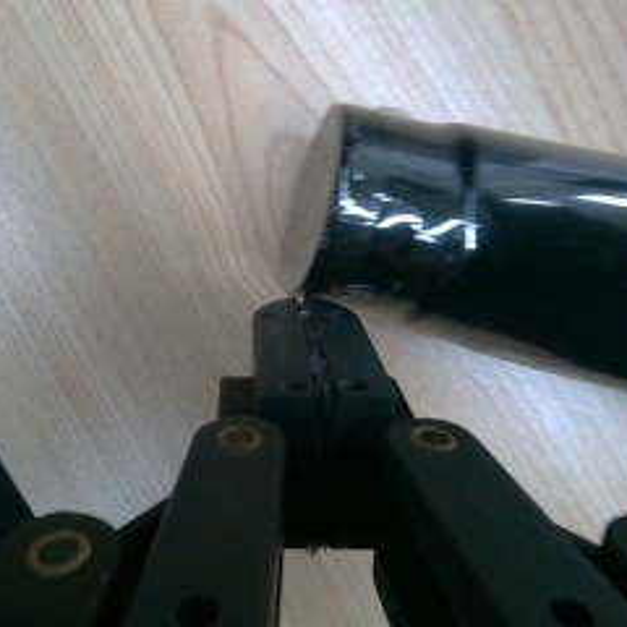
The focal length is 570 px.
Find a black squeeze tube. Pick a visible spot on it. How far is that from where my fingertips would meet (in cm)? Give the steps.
Where the fingertips would meet: at (297, 346), depth ≈ 11.2 cm
Black squeeze tube: at (620, 259), depth ≈ 10.4 cm
Ahead = object depth − fingertip depth = 10.4 − 11.2 = -0.8 cm
Right of the fingertips ≈ 5.9 cm
Down from the fingertips ≈ -1.6 cm
Distance = √(ahead² + right² + down²) = √((-0.8)² + 5.9² + (-1.6)²) = 6.2 cm
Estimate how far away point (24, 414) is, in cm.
14.3
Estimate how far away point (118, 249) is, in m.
0.14
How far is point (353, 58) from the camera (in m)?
0.13
